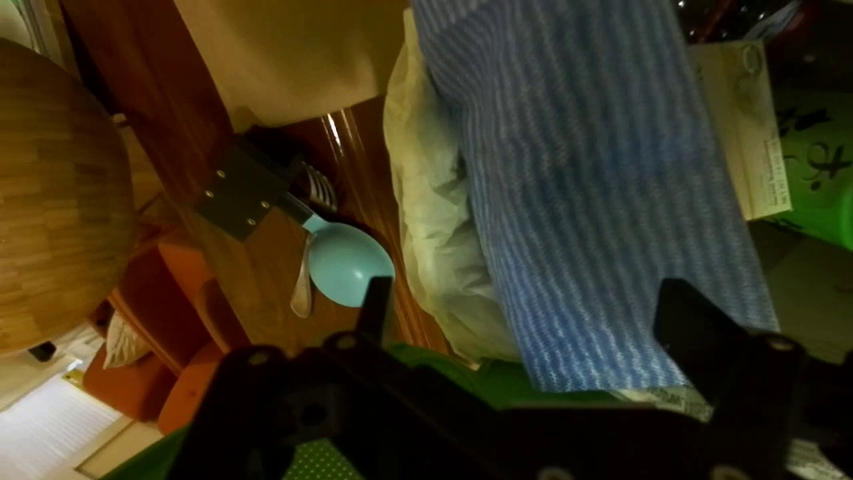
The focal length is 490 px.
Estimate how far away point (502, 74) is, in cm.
17.3
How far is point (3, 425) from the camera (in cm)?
162.7
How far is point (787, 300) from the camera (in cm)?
25.3
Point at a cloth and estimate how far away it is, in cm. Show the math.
Position in the image: (600, 187)
Edges: (473, 215), (714, 140)
Size in the image = sqrt((714 - 473)^2 + (215 - 140)^2) = 252 px
Physical size ≈ 9.6 cm
Depth = focal length * physical size / size in the image = 490 * 9.6 / 252 = 18.7 cm
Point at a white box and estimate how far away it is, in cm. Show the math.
Position in the image: (746, 127)
Edges: (726, 42), (757, 219)
Size in the image = sqrt((757 - 726)^2 + (219 - 42)^2) = 180 px
Physical size ≈ 7.9 cm
Depth = focal length * physical size / size in the image = 490 * 7.9 / 180 = 21.5 cm
